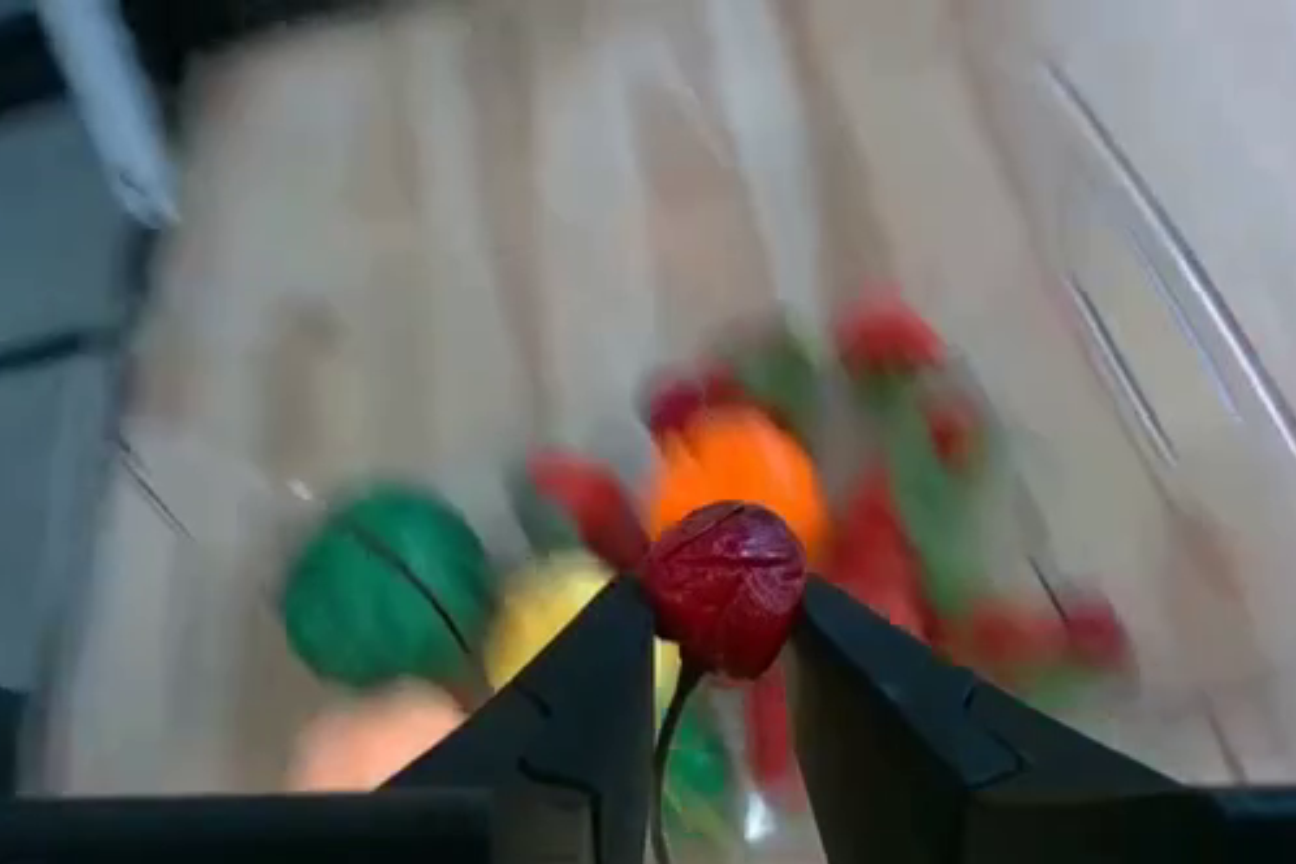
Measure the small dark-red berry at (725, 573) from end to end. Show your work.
Physical size ≈ 2.0 cm
Endpoints: (691, 659), (753, 504)
Size in the image = sqrt((753 - 691)^2 + (659 - 504)^2) = 167 px
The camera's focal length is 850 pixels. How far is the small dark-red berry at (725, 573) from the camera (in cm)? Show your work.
Depth = focal length * physical size / size in the image = 850 * 2.0 / 167 = 10.2 cm
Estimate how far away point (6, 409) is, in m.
0.370
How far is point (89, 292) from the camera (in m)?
0.391
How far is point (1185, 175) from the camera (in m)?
0.293
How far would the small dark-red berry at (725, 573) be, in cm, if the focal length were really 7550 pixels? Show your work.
Depth = focal length * physical size / size in the image = 7550 * 2.0 / 167 = 90.4 cm
